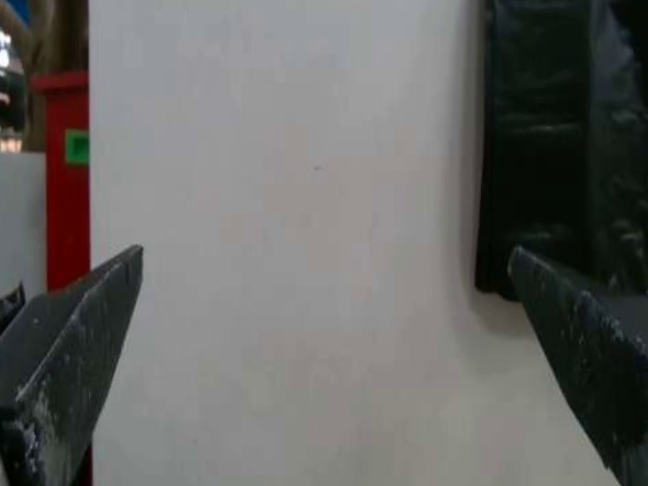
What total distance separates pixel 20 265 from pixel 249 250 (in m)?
0.486

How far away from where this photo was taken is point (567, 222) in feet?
1.405

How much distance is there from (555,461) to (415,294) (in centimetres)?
19.6

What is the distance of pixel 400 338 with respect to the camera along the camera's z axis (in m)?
0.480

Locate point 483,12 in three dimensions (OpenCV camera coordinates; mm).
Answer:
(153, -167, 446)

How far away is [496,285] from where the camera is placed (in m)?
0.439

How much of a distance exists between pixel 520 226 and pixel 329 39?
232 mm

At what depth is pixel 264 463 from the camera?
1.660ft

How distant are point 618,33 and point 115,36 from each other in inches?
19.97

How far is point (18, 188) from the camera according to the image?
27.77 inches

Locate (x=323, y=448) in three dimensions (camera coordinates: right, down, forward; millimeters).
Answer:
(-1, 173, 498)

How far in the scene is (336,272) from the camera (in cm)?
48.1

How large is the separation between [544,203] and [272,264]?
27.1 cm

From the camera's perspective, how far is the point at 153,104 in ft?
1.614

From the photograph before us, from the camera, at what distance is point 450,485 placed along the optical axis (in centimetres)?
49.0

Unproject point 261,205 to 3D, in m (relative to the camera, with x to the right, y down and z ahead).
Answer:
(-0.069, -0.030, 0.484)

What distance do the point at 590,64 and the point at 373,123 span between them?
0.195m

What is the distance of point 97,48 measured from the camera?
1.634 feet
